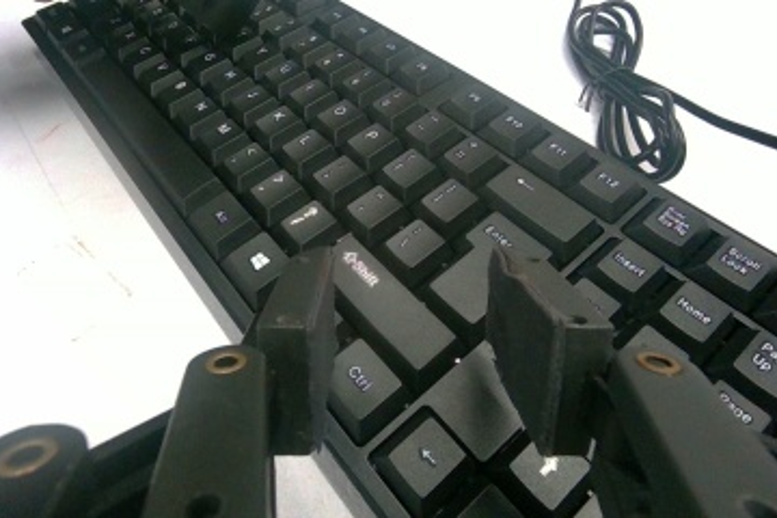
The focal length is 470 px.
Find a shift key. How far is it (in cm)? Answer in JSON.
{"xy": [406, 335], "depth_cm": 12.3}
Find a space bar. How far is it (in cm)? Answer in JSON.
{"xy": [182, 173], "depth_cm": 16.6}
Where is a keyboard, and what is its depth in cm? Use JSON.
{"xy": [303, 134], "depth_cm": 16.9}
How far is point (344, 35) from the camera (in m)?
0.205
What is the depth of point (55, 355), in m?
0.149
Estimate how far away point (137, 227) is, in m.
0.178
